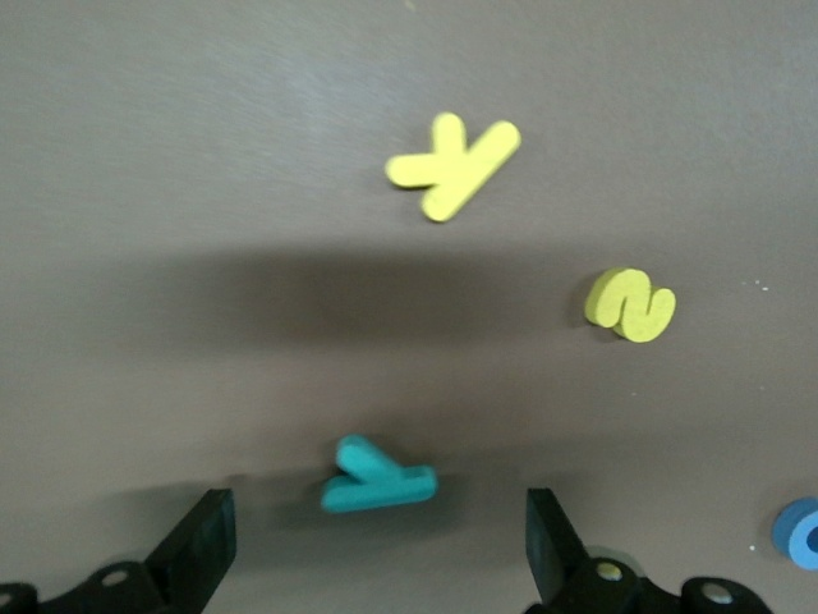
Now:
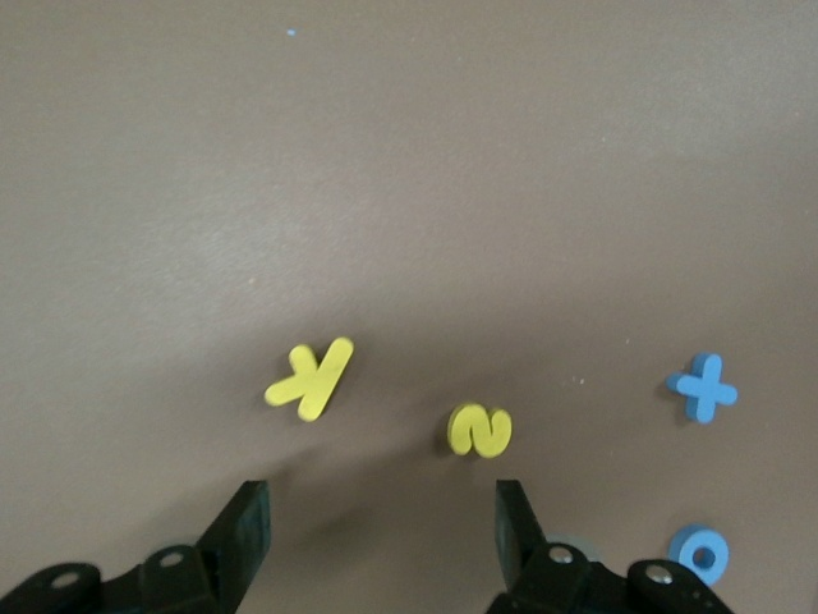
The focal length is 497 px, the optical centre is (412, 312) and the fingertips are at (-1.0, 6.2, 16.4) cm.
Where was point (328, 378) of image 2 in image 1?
[475, 170]
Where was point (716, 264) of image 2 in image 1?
out of view
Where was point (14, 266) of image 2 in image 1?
out of view
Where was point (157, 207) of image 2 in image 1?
out of view
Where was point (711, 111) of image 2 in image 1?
out of view
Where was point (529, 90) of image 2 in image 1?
out of view
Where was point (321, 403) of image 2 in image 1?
[458, 202]
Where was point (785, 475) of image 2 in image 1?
out of view
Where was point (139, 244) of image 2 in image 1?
out of view
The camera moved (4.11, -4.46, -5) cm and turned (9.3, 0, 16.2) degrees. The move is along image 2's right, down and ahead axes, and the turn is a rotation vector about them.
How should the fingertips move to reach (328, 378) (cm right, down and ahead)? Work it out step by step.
Match in image 1: (475, 170)
Lens distortion: small
Without the rotation = (475, 170) rotated by (-9.3, 0, -16.2) degrees = (443, 242)
Parallax in y = 242 - 378 = -136 px
Pixels from centre = 242 - 312 = -70 px
Depth = (focal length * move down - pixels from centre * move ahead) / parallax = (497 * (-4.46) - (-70) * (-5)) / (-136) = (-2216.62 - 350) / (-136) = -2566.62 / (-136) = 18.9 cm
Right of the camera = (x - centre x) * depth / focal length = (328 - 412) * 18.9 / 497 = -3.2 cm
Down from the camera = (y - centre y) * depth / focal length = (378 - 312) * 18.9 / 497 = 2.5 cm
Offset = (right, down, depth) - fingertips = (-3.2, 2.5, 18.9) - (-1.0, 6.2, 16.4) = (-2.2, -3.7, 2.5) cm
If I closed now, would that point be between the fingertips? no
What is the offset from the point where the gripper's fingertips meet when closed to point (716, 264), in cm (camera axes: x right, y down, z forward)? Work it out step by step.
Match in image 1: out of view, so can't triangulate
Estimated depth ~ 22.1 cm
Right of the camera = (x - centre x) * depth / focal length = (716 - 412) * 22.1 / 497 = 13.5 cm
Down from the camera = (y - centre y) * depth / focal length = (264 - 312) * 22.1 / 497 = -2.1 cm
Offset = (right, down, depth) - fingertips = (13.5, -2.1, 22.1) - (-1.0, 6.2, 16.4) = (14.5, -8.3, 5.7) cm
If I closed now, would that point be between the fingertips? no
